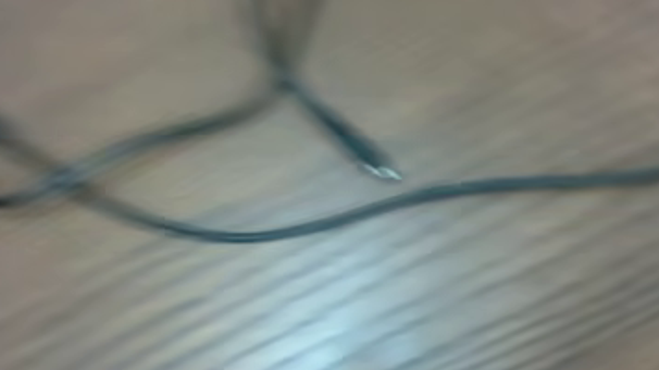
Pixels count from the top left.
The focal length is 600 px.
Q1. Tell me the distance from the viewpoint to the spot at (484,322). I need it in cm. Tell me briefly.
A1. Its depth is about 21.6 centimeters.

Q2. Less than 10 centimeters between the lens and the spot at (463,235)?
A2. No

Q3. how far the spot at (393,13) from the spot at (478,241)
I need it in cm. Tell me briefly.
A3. approx 10.2 centimeters

